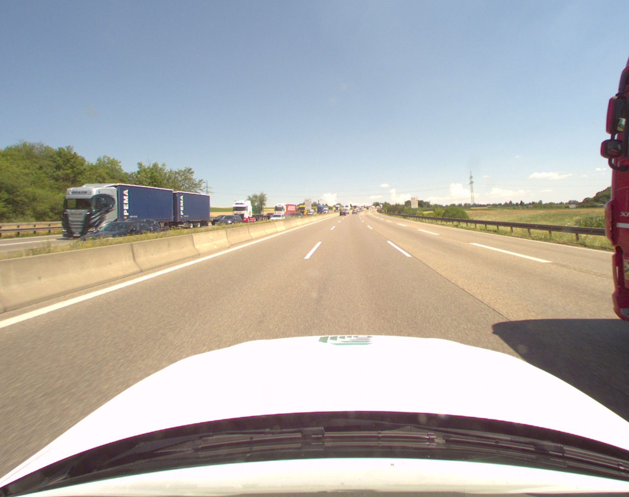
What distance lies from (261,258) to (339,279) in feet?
15.5

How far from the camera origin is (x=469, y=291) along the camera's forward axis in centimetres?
628

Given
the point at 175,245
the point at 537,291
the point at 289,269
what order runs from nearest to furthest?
the point at 537,291, the point at 289,269, the point at 175,245

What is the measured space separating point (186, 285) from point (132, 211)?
24.2 metres

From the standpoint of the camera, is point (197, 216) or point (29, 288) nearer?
point (29, 288)

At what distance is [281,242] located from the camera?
17.5 metres

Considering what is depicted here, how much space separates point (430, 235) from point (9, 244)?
26.3 m

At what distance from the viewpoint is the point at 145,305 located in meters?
6.02

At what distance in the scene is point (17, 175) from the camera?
39296mm

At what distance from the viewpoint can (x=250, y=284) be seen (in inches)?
295

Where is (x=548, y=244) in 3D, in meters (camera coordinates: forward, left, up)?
(13.85, -10.40, 0.18)

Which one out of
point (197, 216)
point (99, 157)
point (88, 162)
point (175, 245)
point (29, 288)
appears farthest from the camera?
point (99, 157)

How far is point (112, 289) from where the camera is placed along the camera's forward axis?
738 centimetres

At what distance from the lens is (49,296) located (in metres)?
6.68

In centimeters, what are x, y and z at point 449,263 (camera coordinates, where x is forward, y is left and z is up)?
(949, -401, -43)

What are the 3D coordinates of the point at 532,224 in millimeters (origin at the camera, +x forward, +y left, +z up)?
(17040, -11967, 1261)

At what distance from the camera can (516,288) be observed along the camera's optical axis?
6.34 metres

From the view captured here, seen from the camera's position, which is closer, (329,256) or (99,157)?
(329,256)

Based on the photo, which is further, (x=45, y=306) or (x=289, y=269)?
(x=289, y=269)

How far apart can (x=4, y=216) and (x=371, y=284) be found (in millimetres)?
46429

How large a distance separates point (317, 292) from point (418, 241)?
11.6 meters

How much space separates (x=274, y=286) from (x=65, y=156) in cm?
6136

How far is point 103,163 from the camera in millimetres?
71744
